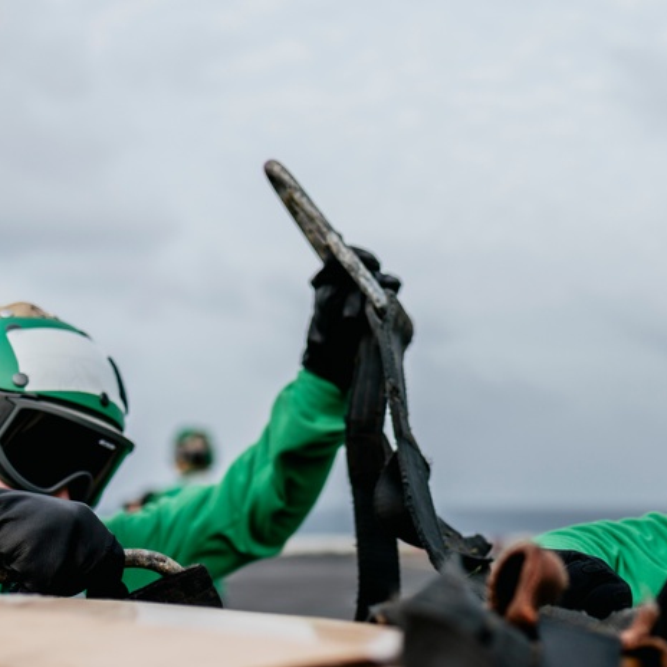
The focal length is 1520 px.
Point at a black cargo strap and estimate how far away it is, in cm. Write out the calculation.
Pixel: (364, 427)
Endpoints: (282, 164), (394, 595)
Span in the image = √((394 − 282)² + (595 − 164)²) = 445 px
Real span ≈ 35.2 cm
Distance from the camera = focal length × real span ÷ span in the image = 1520 × 35.2 ÷ 445 = 120.2 cm
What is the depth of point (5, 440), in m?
1.504
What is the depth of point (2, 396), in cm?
150.0
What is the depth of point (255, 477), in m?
1.792
